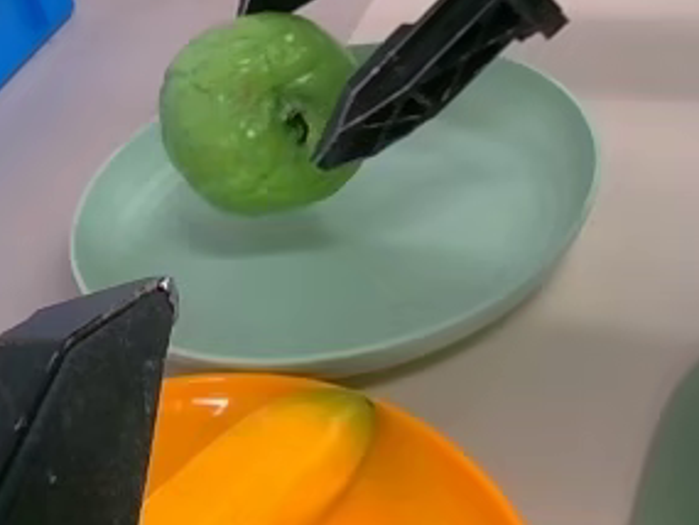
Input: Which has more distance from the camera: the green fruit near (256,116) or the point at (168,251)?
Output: the point at (168,251)
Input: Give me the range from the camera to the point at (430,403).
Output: 29.3 centimetres
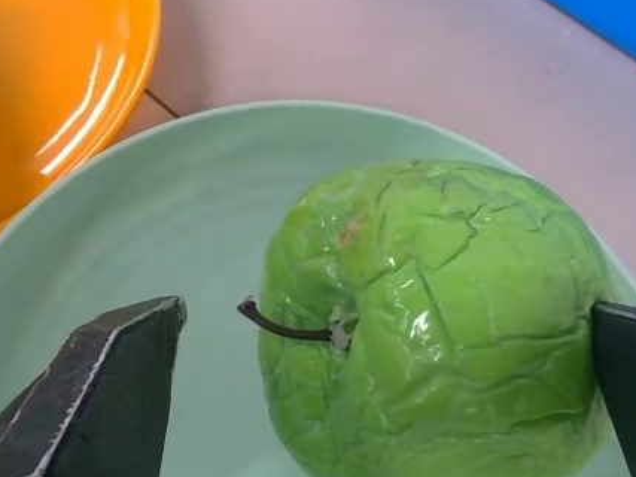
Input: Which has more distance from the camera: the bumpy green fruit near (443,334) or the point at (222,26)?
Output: the point at (222,26)
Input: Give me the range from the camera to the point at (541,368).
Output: 8.6 centimetres
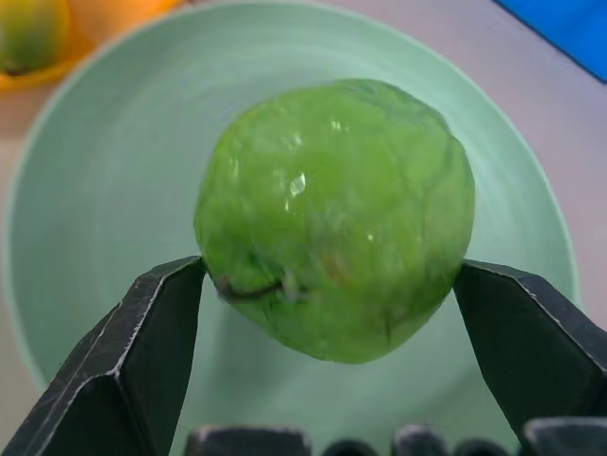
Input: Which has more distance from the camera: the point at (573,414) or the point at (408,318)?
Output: the point at (408,318)
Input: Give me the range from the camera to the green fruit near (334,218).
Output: 7.2 centimetres
